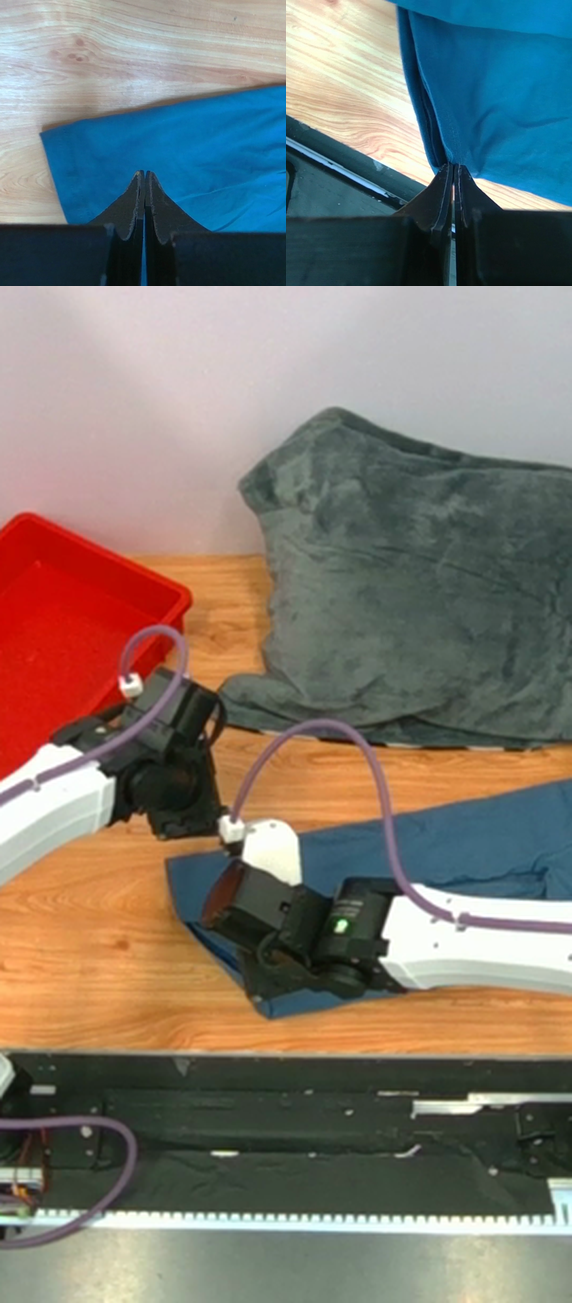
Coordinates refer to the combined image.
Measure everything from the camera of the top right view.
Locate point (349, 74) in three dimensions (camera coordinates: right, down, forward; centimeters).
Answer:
(-6.6, -5.7, 22.2)

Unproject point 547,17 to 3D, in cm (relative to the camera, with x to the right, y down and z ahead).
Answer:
(7.3, -7.7, 15.0)

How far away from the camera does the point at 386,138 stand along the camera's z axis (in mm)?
230

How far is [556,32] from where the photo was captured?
150 mm

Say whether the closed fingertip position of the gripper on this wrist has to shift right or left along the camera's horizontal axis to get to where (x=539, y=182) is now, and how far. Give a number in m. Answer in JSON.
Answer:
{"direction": "right", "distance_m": 0.070}

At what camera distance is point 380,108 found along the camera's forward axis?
223 mm

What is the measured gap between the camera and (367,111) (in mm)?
227

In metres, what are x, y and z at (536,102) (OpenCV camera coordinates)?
(0.075, -0.028, 0.171)

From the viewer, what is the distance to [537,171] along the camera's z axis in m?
0.186

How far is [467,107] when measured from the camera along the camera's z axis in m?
0.182

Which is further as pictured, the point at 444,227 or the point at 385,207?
the point at 385,207

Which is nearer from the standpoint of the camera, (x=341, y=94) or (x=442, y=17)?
(x=442, y=17)

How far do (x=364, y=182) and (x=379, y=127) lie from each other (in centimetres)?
7.2

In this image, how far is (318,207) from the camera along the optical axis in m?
0.282

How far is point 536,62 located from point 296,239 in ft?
0.557

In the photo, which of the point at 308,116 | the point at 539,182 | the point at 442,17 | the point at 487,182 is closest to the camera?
the point at 442,17

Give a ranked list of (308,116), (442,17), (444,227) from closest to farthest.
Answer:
(444,227) → (442,17) → (308,116)

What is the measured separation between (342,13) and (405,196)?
0.173 m

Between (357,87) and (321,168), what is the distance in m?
0.097

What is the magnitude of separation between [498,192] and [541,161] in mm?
47

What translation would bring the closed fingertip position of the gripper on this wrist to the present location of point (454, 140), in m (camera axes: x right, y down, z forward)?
(0.004, -0.018, 0.025)

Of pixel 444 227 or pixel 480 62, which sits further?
pixel 480 62

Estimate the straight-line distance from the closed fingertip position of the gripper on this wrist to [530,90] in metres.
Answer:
0.080

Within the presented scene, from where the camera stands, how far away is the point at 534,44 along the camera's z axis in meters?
0.161

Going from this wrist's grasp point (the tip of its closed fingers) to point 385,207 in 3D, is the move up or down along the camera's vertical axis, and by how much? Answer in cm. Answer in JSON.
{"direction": "down", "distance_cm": 4.6}

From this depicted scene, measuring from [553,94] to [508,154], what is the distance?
0.053 meters

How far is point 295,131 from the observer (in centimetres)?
28.4
